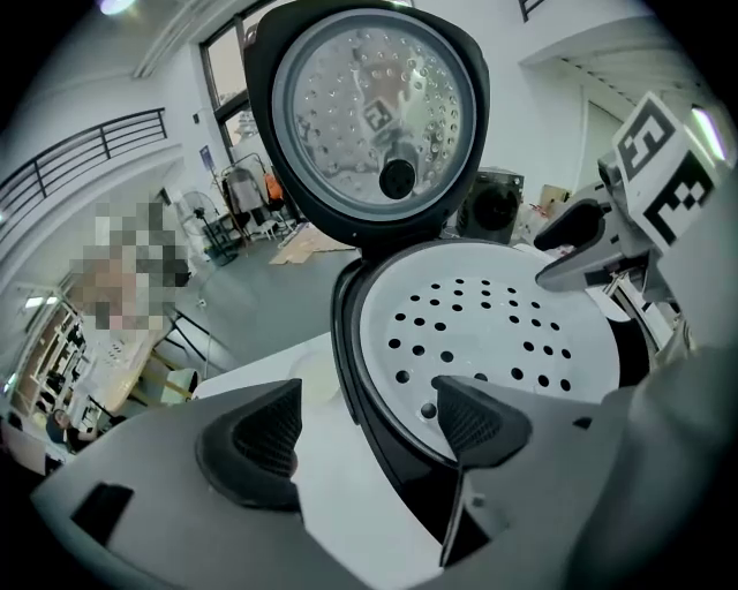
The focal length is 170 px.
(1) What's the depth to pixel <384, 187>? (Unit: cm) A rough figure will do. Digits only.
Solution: 18
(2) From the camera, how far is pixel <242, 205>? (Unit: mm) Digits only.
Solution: 2415
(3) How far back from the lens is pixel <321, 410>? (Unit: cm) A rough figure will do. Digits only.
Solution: 25
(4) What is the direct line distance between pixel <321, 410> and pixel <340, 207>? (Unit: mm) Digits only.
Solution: 303
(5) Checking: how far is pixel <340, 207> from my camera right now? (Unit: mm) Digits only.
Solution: 168
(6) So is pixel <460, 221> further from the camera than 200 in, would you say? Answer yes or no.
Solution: No.
